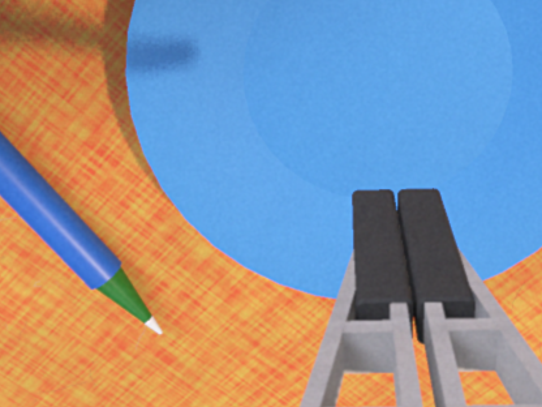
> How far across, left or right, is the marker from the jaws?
5.7 in left
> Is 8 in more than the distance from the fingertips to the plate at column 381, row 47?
yep
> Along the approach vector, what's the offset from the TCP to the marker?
about 4.2 in
